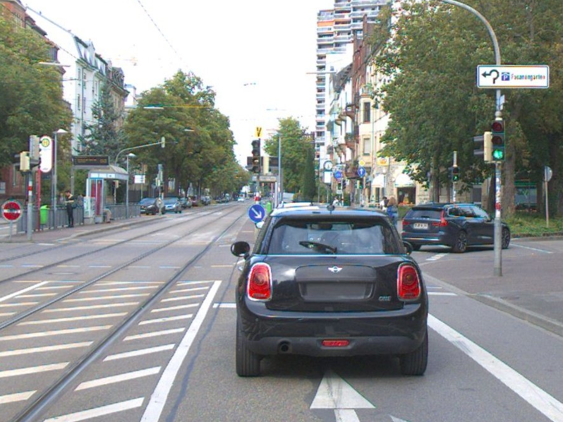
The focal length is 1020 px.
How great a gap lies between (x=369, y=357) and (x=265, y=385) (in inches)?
37.5

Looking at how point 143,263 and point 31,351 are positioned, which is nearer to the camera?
point 31,351

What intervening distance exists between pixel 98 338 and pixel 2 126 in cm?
6355

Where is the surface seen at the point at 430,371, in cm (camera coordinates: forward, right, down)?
(856, 126, 129)

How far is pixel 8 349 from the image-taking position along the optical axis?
10.9 m

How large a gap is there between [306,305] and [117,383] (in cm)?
184

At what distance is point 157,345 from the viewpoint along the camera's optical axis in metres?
11.0

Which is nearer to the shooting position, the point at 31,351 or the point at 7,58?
the point at 31,351

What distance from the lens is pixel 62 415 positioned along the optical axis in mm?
7545

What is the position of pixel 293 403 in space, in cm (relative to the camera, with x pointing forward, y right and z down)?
(790, 10, 141)

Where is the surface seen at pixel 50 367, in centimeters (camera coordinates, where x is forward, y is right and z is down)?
(978, -215, 139)

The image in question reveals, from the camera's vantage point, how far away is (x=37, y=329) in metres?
12.5

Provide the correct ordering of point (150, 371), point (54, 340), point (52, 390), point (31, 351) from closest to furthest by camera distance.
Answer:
1. point (52, 390)
2. point (150, 371)
3. point (31, 351)
4. point (54, 340)

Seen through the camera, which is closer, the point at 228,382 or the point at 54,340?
the point at 228,382

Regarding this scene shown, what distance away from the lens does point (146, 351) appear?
10.6m

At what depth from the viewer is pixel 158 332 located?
39.4ft

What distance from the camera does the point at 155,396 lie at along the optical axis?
26.7ft

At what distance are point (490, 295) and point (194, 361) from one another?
7.85 metres

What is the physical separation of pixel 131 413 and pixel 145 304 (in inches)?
313

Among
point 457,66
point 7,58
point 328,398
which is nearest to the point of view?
point 328,398

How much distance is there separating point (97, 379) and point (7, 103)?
6499 centimetres

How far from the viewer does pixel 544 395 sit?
26.5 feet

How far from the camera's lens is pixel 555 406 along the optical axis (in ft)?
25.3
